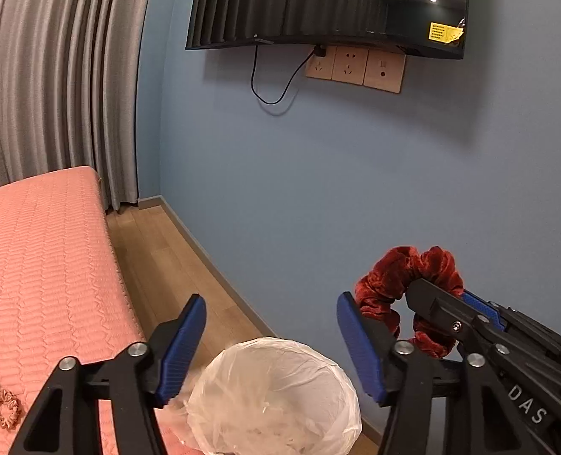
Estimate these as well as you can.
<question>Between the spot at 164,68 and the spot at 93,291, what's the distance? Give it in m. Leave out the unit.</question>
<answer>1.374</answer>
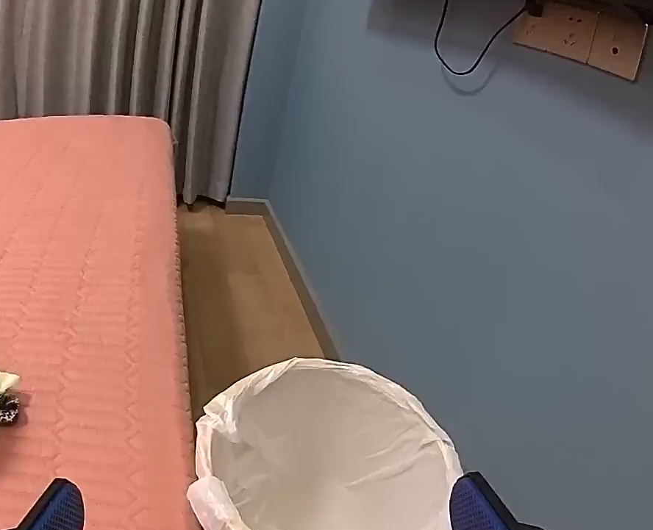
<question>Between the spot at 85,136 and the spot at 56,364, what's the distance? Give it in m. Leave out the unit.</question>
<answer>0.831</answer>
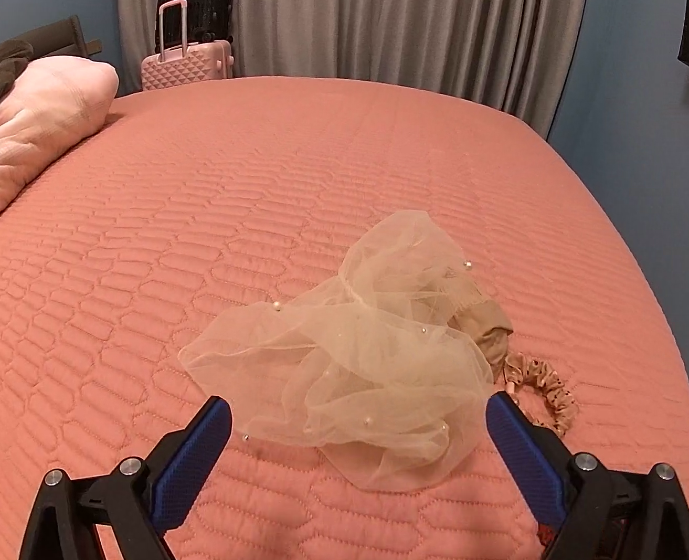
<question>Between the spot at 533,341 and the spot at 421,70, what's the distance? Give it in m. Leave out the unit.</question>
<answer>1.402</answer>
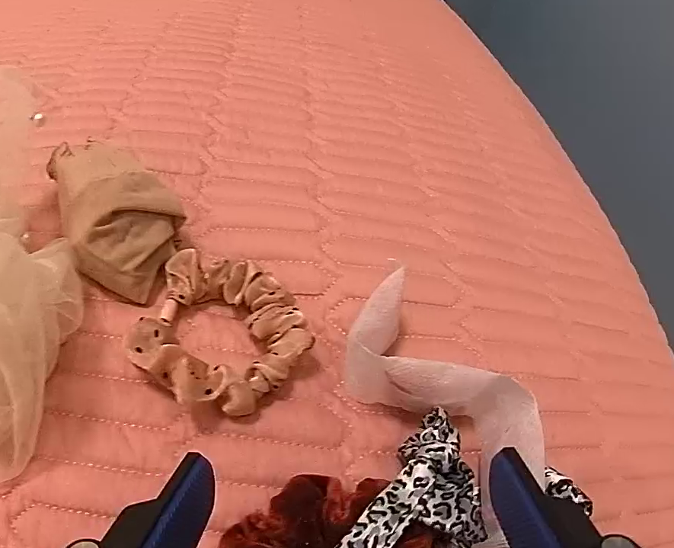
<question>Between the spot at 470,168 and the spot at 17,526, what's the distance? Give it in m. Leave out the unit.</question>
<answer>0.326</answer>
